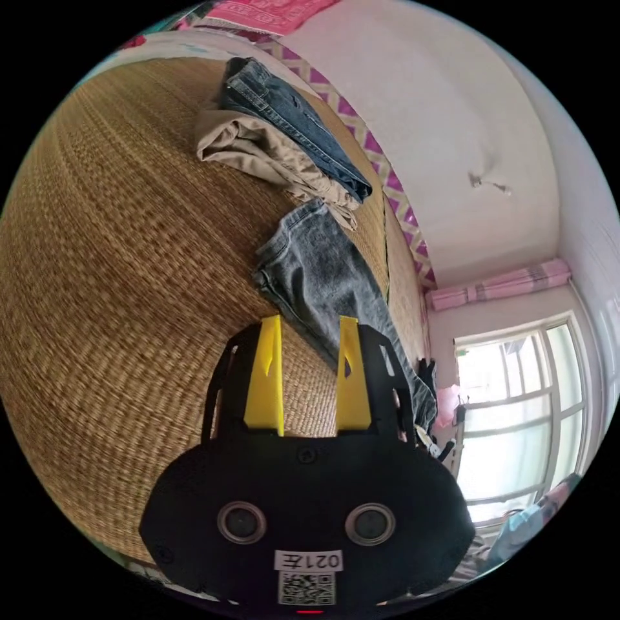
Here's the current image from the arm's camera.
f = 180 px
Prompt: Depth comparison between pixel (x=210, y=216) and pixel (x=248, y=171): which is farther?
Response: Pixel (x=248, y=171)

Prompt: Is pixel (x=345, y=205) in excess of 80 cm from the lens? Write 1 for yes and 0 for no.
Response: 0

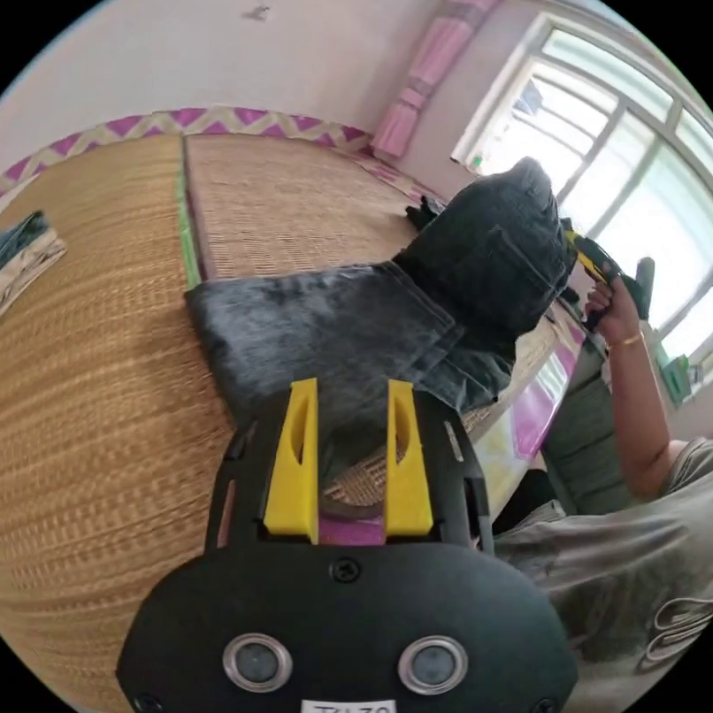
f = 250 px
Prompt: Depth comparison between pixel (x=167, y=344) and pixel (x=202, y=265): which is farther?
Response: Pixel (x=202, y=265)

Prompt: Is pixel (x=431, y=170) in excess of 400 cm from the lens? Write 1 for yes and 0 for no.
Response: 0

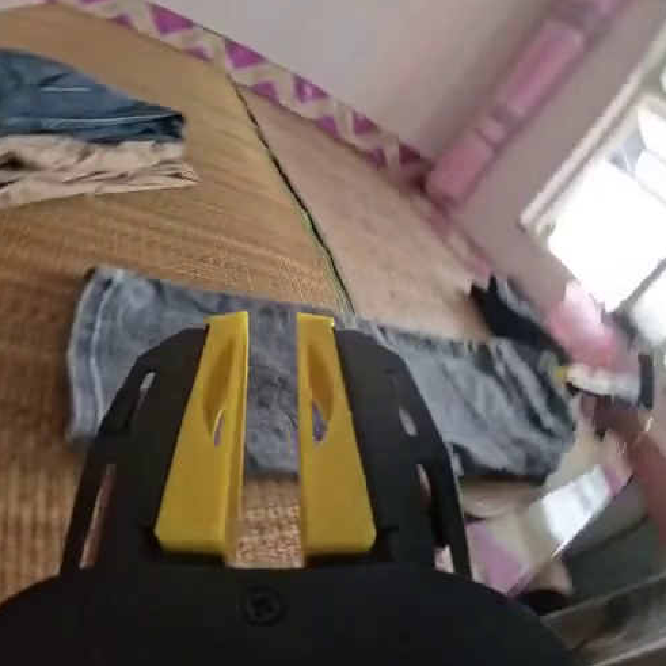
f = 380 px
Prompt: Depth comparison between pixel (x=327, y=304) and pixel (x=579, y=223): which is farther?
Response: Pixel (x=579, y=223)

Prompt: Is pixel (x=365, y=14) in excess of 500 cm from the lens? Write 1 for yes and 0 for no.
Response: 0

